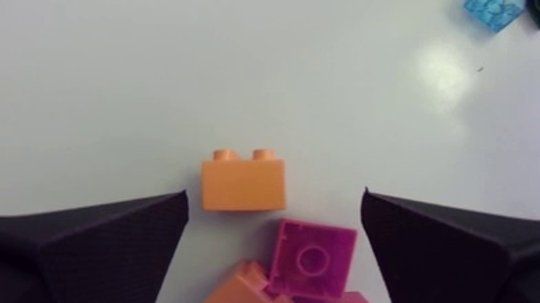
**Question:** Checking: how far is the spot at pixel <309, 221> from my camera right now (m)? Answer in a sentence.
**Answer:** Measured from the camera, the spot at pixel <309, 221> is 0.144m away.

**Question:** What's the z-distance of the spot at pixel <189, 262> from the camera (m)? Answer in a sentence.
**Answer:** The spot at pixel <189, 262> lies at roughly 0.142m from the camera.

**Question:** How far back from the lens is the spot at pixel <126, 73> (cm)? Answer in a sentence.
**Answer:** Measured from the camera, the spot at pixel <126, 73> is 15.4cm away.

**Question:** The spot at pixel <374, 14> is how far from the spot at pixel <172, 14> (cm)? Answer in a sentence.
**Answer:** The straight-line distance between the spot at pixel <172, 14> and the spot at pixel <374, 14> is 11.4cm.

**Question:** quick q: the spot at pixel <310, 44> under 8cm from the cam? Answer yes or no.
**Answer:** No.

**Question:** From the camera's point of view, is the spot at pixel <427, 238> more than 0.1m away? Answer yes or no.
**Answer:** No.

